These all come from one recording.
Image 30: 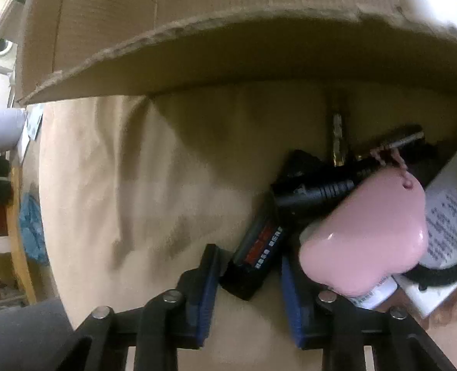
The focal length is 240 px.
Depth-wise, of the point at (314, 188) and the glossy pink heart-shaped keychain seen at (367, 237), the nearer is the glossy pink heart-shaped keychain seen at (367, 237).
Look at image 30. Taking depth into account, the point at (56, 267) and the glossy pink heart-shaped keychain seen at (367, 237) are 26.2 cm apart.
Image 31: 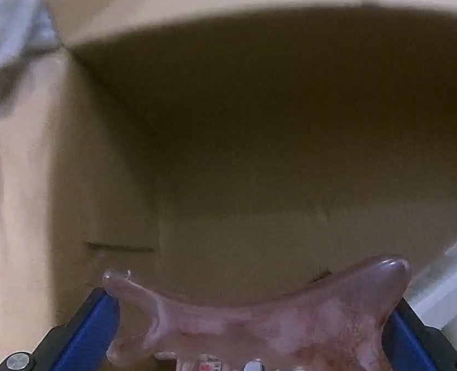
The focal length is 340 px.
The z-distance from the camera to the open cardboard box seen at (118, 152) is 17.1 cm.
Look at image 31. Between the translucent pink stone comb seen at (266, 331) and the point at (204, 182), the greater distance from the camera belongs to the point at (204, 182).
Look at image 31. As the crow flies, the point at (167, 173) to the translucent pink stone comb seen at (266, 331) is 14.7 cm.
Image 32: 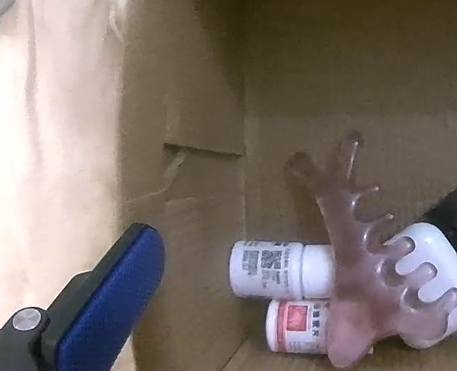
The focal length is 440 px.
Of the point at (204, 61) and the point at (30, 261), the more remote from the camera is the point at (30, 261).
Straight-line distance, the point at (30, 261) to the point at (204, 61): 19.5 cm.
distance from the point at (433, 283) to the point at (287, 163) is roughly 9.0 cm
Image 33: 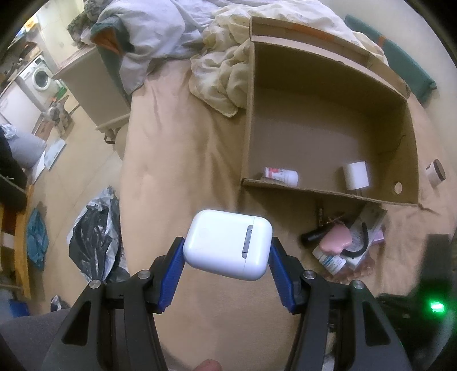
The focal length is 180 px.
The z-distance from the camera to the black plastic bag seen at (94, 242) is 51.4 cm.
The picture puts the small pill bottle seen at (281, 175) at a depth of 23.4 cm.
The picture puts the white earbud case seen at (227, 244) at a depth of 10.1 cm.
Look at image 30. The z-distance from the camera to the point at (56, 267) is 18.5 cm.
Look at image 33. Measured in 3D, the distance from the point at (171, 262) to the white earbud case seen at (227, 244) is 3.4 cm.
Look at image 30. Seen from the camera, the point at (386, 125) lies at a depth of 9.4 cm.
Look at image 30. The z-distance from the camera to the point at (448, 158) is 8.0 cm.
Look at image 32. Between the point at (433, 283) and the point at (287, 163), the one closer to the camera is the point at (433, 283).
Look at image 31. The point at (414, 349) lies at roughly 7.4 cm from the camera.
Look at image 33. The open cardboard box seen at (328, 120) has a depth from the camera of 25.8 cm.
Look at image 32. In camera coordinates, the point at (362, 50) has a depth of 19.7 cm.
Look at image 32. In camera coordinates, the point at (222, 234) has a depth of 19.4 cm.
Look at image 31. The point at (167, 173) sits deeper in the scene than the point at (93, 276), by 8.5 cm.
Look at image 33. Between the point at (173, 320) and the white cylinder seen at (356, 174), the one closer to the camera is the point at (173, 320).
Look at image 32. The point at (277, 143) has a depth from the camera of 21.3 cm.
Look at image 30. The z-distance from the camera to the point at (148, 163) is 14.0 cm.
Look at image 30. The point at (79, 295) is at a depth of 16.9 cm.
